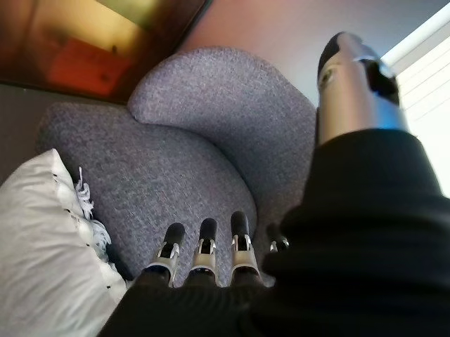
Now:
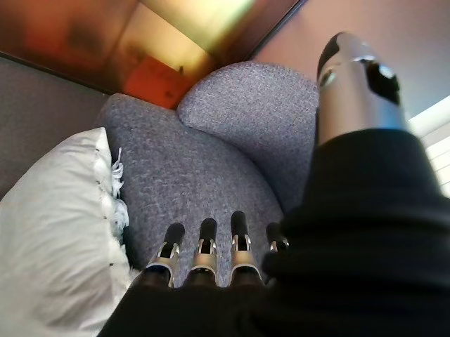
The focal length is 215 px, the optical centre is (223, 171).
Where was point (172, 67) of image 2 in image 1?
[103, 47]
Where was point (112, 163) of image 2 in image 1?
[74, 184]
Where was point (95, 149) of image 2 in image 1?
[52, 175]
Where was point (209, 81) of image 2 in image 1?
[158, 73]
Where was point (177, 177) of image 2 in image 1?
[149, 184]
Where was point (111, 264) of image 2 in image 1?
[108, 286]
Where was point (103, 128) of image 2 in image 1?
[54, 150]
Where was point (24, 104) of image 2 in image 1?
out of view
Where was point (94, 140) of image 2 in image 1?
[48, 165]
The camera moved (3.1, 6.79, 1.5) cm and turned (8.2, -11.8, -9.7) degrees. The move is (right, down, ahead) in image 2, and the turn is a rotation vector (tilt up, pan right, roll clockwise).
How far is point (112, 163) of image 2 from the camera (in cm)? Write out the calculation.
Match in image 1: (74, 184)
Lens distortion: small
Without the rotation = (74, 184) rotated by (-8.2, 11.8, 9.7) degrees = (128, 193)
Shift in y = 193 - 163 = 30 px
Pixels from centre = 193 - 171 = 22 px
Depth = (focal length × move down - pixels from centre × move ahead) / shift = (215 × 6.79 - 22 × 1.5) / 30 = (1459.85 - 33) / 30 = 1426.85 / 30 = 47.6 cm
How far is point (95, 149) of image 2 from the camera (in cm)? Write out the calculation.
Match in image 1: (52, 175)
Lens distortion: small
Without the rotation = (52, 175) rotated by (-8.2, 11.8, 9.7) degrees = (113, 181)
Shift in y = 181 - 149 = 32 px
Pixels from centre = 181 - 171 = 10 px
Depth = (focal length × move down - pixels from centre × move ahead) / shift = (215 × 6.79 - 10 × 1.5) / 32 = (1459.85 - 15) / 32 = 1444.85 / 32 = 45.2 cm
